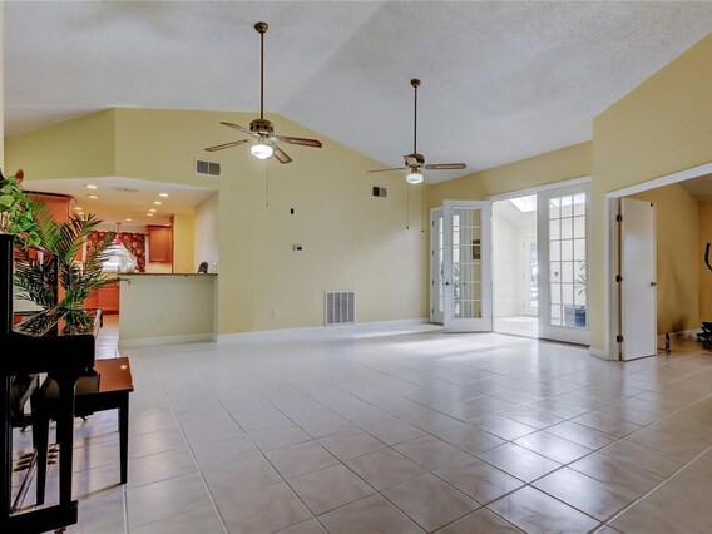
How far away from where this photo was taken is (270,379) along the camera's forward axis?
3.99 metres

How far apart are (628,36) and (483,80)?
143 centimetres

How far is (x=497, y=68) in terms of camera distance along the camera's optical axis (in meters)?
4.39

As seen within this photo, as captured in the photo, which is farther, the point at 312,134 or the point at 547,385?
the point at 312,134

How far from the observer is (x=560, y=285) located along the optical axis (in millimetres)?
5977

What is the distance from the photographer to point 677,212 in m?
6.52

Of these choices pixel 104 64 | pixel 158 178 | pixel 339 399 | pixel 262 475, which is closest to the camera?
pixel 262 475

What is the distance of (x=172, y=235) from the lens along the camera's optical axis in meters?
8.73

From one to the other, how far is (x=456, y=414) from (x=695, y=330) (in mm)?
6484

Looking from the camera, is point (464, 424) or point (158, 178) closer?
point (464, 424)

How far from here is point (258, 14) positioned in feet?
11.9

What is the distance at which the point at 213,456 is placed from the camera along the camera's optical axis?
7.56ft

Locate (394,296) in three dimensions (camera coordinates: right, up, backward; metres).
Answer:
(0.78, -0.60, -7.78)

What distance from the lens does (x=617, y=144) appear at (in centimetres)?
470

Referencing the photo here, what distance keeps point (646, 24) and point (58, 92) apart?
6.30 metres

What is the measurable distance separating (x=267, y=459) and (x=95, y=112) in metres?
5.30

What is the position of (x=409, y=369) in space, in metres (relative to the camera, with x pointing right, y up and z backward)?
(0.61, -1.18, -4.40)

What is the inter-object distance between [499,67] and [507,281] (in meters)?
6.66

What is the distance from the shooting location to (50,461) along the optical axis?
85.3 inches

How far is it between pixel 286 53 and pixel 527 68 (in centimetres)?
275

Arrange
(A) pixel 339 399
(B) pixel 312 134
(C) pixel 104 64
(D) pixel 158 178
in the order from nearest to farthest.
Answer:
1. (A) pixel 339 399
2. (C) pixel 104 64
3. (D) pixel 158 178
4. (B) pixel 312 134

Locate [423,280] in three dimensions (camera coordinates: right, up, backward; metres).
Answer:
(1.42, -0.28, -8.13)
